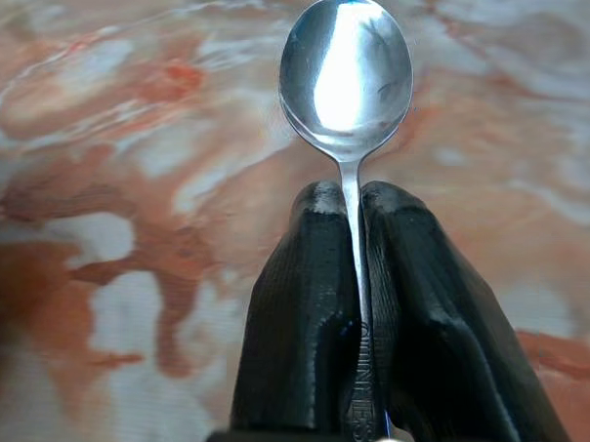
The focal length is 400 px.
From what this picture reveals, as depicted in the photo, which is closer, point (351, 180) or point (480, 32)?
point (351, 180)

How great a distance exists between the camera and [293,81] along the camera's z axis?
118mm

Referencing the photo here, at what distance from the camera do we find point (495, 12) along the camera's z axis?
24.9cm

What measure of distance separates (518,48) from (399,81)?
14.6 centimetres

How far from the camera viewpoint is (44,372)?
10.5cm

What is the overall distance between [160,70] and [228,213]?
0.382 ft

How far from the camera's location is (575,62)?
0.674 ft

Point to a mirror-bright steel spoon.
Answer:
(346, 75)

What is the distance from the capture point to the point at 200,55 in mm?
220

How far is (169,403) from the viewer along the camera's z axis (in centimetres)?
9.9

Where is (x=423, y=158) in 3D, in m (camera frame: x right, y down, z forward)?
(0.049, -0.024, 0.152)

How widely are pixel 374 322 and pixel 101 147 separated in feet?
0.474

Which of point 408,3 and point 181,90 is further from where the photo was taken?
point 408,3

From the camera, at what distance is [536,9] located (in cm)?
25.0

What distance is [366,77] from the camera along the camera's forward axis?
115mm

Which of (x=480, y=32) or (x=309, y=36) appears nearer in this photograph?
(x=309, y=36)

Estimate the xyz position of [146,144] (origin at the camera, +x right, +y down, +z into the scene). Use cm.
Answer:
(-6.4, -3.3, 16.8)

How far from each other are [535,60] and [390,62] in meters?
0.141
